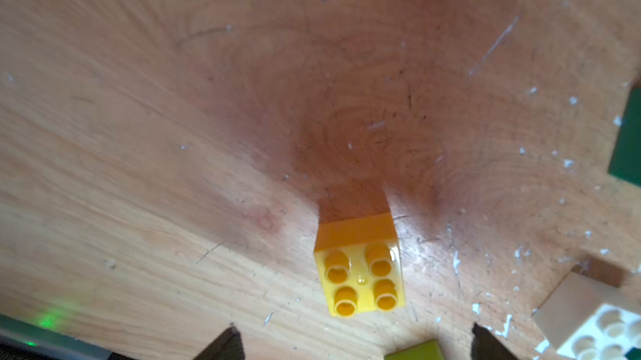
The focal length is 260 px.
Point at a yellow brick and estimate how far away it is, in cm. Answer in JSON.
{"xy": [357, 245], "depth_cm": 9.4}
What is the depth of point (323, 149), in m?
0.099
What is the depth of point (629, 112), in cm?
9.4
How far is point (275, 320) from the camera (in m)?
0.135
